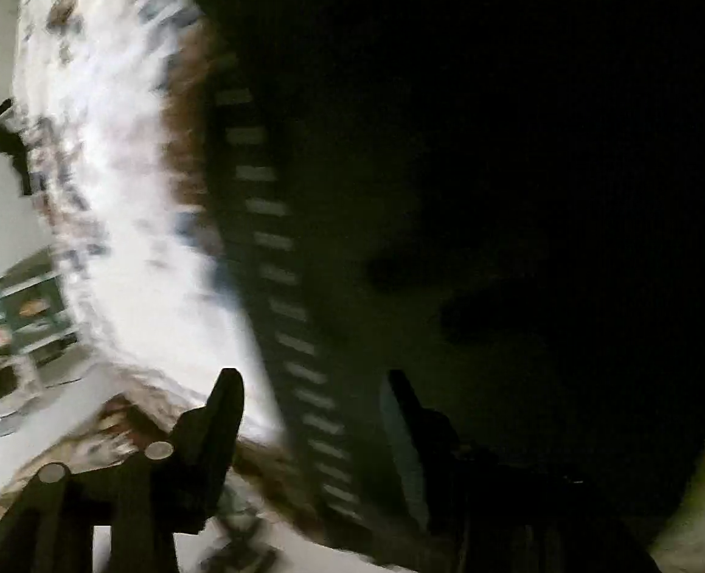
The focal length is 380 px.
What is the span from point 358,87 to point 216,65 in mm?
96

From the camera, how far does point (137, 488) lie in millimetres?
62

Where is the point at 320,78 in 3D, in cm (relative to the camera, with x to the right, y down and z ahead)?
(-1.2, -8.9, 14.5)

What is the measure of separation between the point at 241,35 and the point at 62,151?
0.40 m

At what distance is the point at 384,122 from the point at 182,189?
0.519 ft

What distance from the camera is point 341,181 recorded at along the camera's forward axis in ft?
0.52

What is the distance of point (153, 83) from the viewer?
0.21 m

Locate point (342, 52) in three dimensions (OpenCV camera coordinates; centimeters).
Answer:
(-0.2, -9.5, 13.4)

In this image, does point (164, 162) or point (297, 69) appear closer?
point (297, 69)

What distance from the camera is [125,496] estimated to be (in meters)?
0.06

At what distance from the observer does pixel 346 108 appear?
0.14 metres

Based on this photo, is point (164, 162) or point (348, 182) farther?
point (164, 162)

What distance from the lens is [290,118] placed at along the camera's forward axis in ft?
0.53

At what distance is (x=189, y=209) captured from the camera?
0.767ft

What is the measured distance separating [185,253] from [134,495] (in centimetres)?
22.0

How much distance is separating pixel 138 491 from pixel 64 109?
49.6 cm

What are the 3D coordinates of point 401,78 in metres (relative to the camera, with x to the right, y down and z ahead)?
(0.020, -0.077, 0.126)

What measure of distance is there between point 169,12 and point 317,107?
0.492 ft

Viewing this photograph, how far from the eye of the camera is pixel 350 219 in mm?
164

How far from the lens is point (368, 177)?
15.1 centimetres
